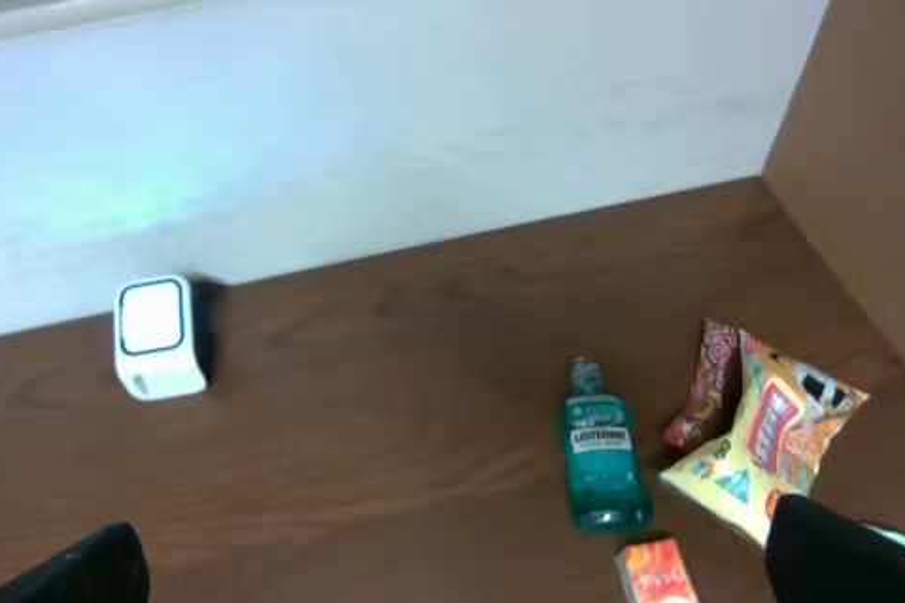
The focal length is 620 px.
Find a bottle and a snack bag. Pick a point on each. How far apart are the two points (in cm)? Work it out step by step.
Bottle: pixel (609, 498), depth ≈ 57.8 cm
Snack bag: pixel (756, 464), depth ≈ 56.0 cm
Offset across the image ≈ 13.6 cm
Depth offset = 57.8 - 56.0 = 1.8 cm
Distance = √(offset across the image² + depth offset²) = √(13.6² + 1.8²) = 13.7 cm
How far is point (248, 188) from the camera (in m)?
0.698
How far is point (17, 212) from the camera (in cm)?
66.1
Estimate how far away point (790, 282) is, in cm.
74.8
